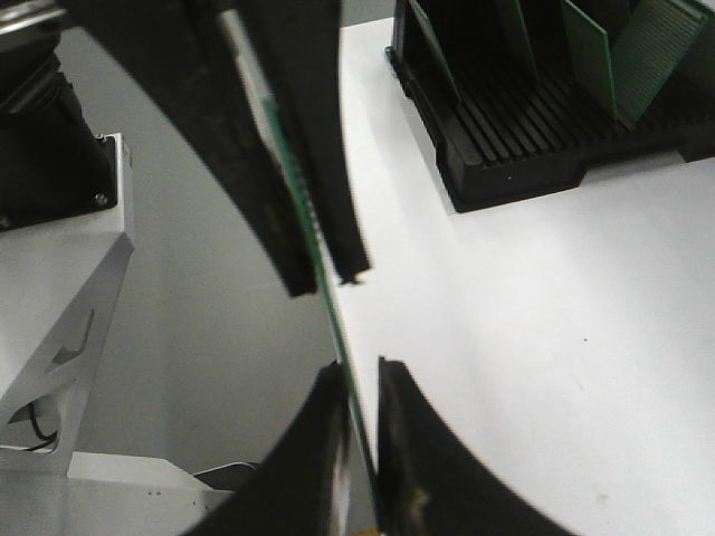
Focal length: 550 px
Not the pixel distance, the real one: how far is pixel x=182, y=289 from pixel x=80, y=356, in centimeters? 92.6 cm
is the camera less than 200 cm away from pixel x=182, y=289 Yes
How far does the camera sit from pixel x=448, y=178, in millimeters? 411 mm
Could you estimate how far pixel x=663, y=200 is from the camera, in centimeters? 39.4 cm
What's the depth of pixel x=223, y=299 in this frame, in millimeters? 1277 mm
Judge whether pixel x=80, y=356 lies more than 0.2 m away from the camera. Yes
